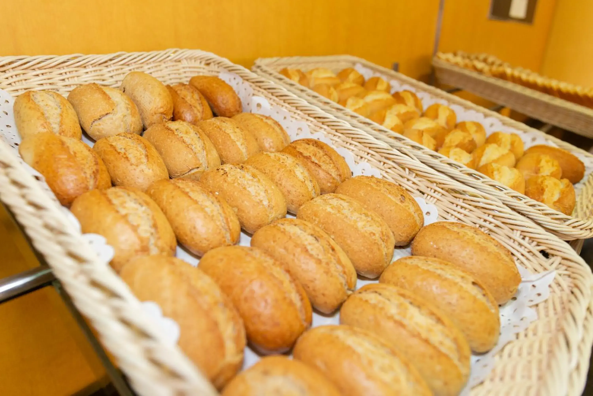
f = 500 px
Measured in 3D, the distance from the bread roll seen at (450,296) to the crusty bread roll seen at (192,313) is 19.3 cm.
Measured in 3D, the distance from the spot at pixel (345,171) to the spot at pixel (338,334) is 22.8 cm.
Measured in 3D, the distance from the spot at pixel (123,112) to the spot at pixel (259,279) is 24.7 cm.
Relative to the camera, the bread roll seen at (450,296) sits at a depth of 37.5 cm.
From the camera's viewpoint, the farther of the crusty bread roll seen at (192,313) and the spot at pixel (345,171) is the spot at pixel (345,171).
